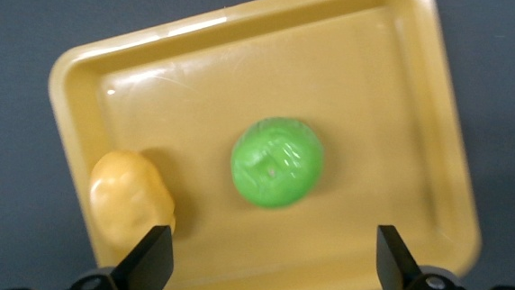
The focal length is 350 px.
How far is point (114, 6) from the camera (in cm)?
31.3
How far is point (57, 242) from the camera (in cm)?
33.8
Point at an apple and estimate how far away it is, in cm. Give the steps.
Position in the image: (276, 162)
Edge pixels: (230, 163), (322, 163)
Apparent size = 322 − 230 = 92 px
Physical size ≈ 7.2 cm
Distance = focal length × physical size ÷ apparent size = 350 × 7.2 ÷ 92 = 27.4 cm
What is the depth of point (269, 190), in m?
0.265
